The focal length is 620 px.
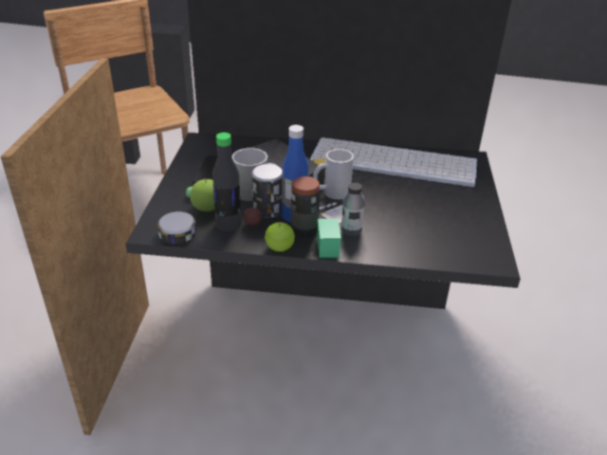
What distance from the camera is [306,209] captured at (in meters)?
1.37

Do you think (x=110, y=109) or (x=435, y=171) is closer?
(x=435, y=171)

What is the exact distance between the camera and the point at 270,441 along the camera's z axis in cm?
183.1

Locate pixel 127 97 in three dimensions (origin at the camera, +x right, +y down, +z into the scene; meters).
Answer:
(-0.773, -0.574, 2.688)

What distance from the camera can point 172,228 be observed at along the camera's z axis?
4.502ft

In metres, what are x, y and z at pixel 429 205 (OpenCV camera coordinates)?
(0.308, -0.055, 1.536)

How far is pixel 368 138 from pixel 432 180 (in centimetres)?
37.4

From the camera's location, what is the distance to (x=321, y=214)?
1491 mm

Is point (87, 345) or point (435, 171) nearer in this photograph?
point (435, 171)

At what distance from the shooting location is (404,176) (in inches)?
64.66

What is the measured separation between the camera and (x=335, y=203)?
1.52 meters

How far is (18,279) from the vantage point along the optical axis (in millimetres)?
2385

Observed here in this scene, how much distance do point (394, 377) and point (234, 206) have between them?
95.6cm

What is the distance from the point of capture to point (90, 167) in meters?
1.67

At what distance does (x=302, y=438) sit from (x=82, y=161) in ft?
3.33

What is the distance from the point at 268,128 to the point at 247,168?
0.51 meters

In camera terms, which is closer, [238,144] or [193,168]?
[193,168]
